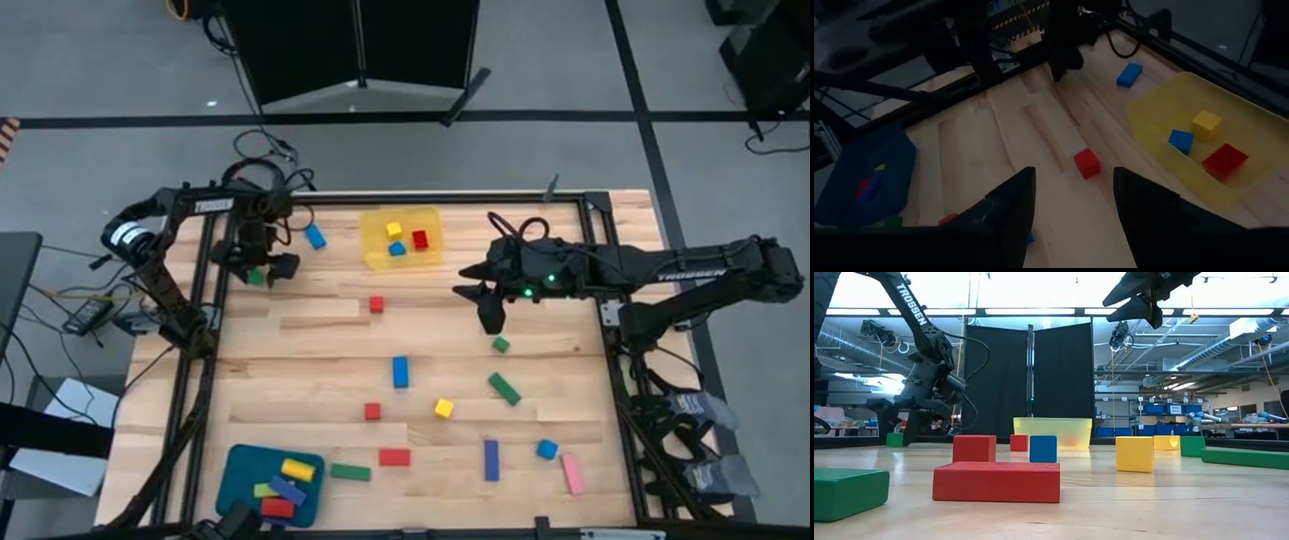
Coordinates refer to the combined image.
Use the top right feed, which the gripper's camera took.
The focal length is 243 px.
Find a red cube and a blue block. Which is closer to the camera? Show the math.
Red cube: pixel (1086, 161), depth ≈ 37.0 cm
Blue block: pixel (1130, 73), depth ≈ 49.7 cm
Depths: 37.0 < 49.7
Closer: red cube
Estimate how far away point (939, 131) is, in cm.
56.4
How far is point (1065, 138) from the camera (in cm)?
44.8
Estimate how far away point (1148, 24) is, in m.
0.563
